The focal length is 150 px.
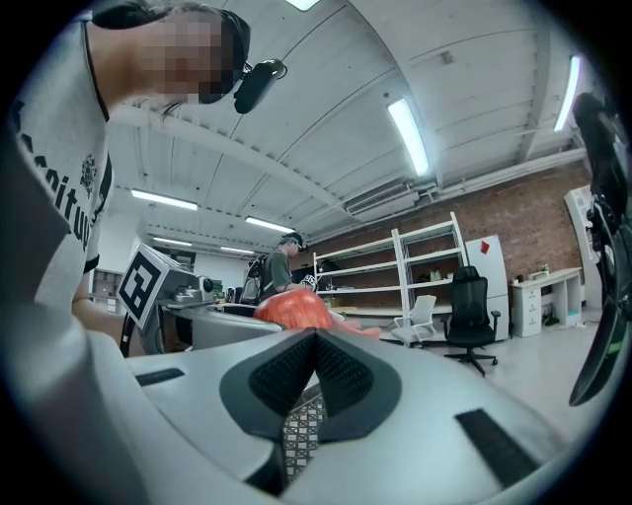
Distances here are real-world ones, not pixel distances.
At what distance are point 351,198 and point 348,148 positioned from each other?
944 mm

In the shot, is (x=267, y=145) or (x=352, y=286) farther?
(x=352, y=286)

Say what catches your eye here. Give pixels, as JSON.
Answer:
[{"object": "apple", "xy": [293, 308]}]

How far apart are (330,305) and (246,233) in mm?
2832

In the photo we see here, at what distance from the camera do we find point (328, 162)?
69.45 inches

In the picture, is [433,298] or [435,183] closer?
[433,298]

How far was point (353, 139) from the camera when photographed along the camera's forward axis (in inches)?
56.08

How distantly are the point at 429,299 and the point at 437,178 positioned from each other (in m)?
1.748

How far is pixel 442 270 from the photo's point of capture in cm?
193.1

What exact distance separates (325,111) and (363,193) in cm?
148.9

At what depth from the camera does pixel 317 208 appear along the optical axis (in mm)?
2861

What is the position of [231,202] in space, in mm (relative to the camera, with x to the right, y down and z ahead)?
(-1531, -869, 2416)

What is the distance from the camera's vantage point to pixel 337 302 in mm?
2734

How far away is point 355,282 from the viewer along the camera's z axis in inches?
115.96

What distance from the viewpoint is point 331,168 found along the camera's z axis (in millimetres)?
1872

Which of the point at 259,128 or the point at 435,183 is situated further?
the point at 435,183

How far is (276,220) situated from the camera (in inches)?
127.16

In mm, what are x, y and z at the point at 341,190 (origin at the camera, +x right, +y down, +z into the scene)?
(401, -1001, 2377)
